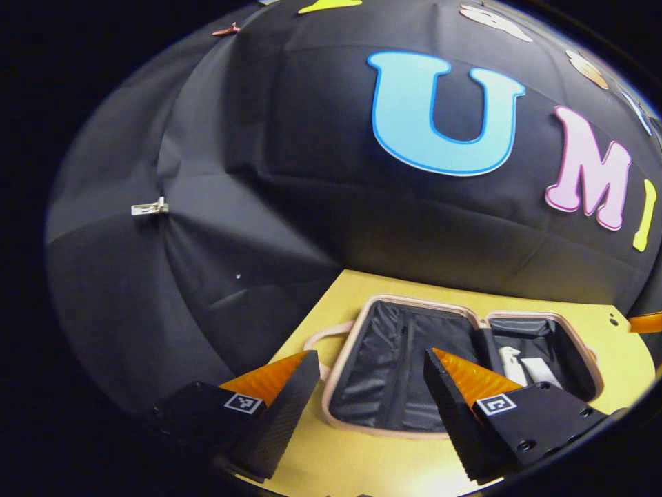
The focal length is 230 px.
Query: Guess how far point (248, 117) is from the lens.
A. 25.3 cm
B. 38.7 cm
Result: B
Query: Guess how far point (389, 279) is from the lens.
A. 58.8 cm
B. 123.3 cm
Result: A
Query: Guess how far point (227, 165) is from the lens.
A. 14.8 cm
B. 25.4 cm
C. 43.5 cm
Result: C
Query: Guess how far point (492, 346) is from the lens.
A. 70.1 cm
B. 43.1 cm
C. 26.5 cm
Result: C
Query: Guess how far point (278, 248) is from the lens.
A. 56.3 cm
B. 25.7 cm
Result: A
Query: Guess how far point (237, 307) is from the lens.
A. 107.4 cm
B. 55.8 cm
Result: B
